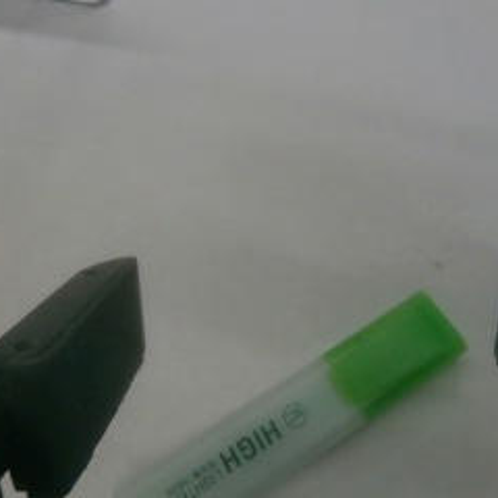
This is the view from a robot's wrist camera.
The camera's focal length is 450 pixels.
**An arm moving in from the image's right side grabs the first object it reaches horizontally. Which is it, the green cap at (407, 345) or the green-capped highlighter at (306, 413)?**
The green cap

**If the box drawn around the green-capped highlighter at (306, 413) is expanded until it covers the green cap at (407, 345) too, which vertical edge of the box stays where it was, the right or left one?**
Left

